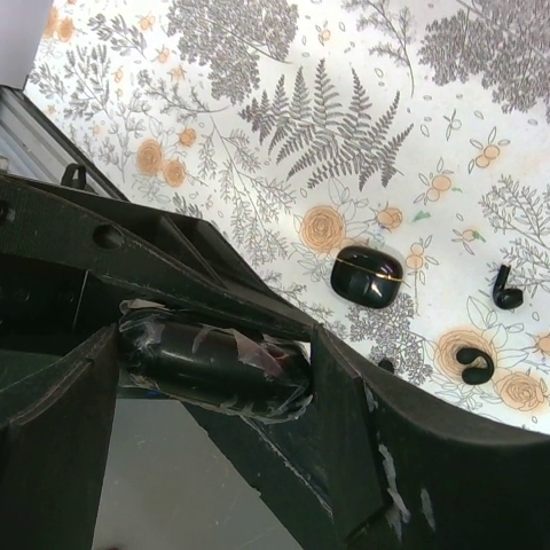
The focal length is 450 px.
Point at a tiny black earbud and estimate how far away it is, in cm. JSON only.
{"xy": [476, 375], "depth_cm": 31.8}
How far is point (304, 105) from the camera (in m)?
0.386
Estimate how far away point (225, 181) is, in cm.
43.9
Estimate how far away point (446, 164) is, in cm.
32.7
